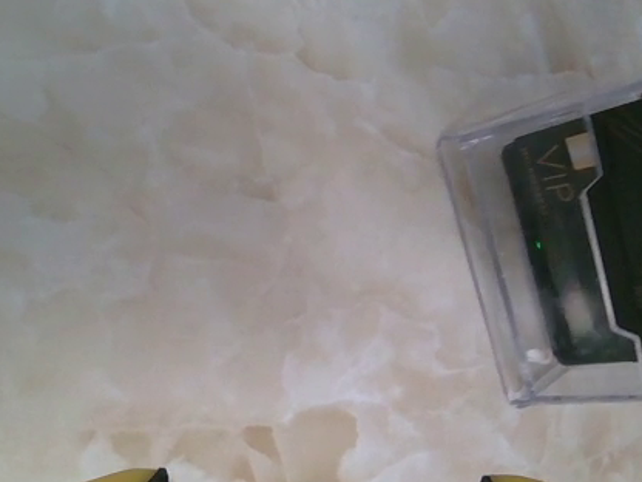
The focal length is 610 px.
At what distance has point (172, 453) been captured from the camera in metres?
0.155

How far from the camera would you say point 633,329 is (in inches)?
8.48

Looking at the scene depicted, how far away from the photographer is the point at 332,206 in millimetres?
189

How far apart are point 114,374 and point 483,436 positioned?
0.138m

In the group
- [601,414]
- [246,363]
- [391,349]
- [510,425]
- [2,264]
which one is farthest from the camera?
[601,414]

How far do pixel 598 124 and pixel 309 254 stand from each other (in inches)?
4.29

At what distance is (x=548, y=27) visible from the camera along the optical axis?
0.257 metres

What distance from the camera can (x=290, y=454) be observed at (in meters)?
0.174

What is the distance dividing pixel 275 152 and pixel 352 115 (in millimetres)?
32

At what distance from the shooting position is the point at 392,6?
0.685ft

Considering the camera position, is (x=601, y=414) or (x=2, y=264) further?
(x=601, y=414)

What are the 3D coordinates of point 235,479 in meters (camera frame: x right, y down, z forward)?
(-0.024, 0.066, 0.164)

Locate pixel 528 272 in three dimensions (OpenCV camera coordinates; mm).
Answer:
(82, 13, 240)

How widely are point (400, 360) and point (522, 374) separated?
64mm

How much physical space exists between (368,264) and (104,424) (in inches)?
3.62

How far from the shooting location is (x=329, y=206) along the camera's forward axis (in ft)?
0.619

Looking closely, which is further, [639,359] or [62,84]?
[639,359]

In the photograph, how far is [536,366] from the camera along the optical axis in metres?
0.239

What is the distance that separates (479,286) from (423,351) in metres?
0.036

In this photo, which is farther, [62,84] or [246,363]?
[246,363]

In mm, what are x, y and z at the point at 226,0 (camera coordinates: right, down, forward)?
(-27, -67, 174)

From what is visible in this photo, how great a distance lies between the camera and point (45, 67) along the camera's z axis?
14.5 centimetres

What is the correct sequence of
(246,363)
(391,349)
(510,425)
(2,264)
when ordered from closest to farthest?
(2,264)
(246,363)
(391,349)
(510,425)
